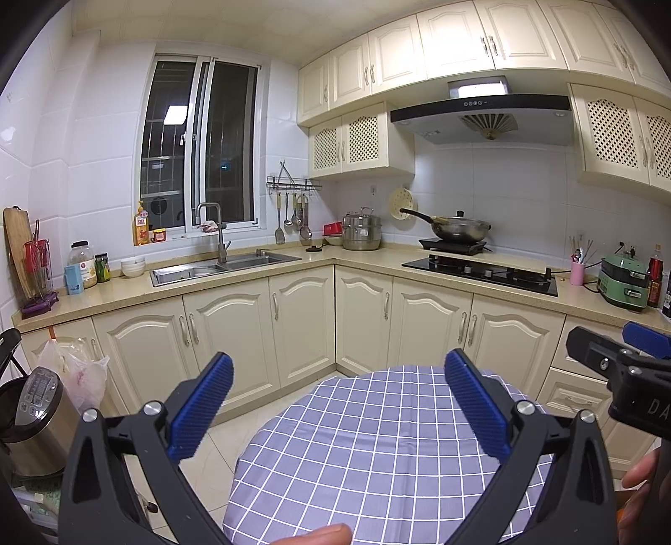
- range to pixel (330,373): 167 centimetres
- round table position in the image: (378,453)
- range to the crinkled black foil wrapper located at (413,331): not visible
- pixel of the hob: (482,268)
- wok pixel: (457,229)
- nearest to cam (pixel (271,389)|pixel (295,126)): pixel (271,389)
